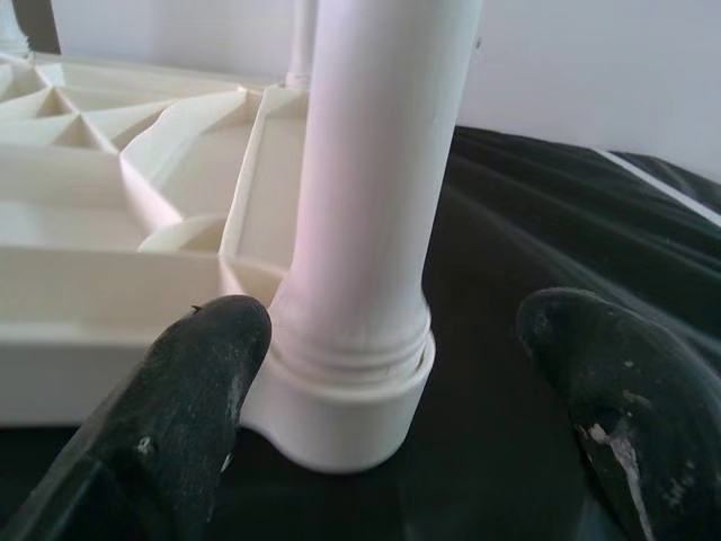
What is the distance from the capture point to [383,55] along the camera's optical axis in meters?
0.096

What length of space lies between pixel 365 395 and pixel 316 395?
0.014m

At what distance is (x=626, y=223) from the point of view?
398mm

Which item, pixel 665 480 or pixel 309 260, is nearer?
pixel 665 480

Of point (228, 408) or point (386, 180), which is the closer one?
point (228, 408)

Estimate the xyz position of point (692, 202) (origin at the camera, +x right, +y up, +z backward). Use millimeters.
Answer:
(351, 66, -481)

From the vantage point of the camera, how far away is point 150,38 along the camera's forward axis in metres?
0.498

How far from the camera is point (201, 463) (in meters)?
0.065

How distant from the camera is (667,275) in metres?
0.321

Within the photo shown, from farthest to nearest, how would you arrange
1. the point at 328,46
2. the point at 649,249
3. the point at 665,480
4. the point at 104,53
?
the point at 104,53 > the point at 649,249 > the point at 328,46 > the point at 665,480

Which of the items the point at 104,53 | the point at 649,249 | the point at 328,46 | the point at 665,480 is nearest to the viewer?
the point at 665,480

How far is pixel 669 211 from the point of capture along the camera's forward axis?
0.445 metres

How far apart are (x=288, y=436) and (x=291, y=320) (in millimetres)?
38

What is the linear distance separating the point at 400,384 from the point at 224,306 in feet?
0.217

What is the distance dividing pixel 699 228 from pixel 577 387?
441 millimetres

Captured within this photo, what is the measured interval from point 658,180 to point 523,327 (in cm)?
54.1

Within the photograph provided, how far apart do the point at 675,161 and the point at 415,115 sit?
641mm

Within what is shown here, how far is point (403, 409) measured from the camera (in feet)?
0.460

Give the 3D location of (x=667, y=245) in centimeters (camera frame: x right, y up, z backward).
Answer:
(25.1, 1.6, -37.1)

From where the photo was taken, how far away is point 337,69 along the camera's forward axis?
9.9 centimetres

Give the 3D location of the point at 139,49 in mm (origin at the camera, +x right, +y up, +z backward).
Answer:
(-244, 238, -501)

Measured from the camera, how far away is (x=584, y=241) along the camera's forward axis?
0.347m
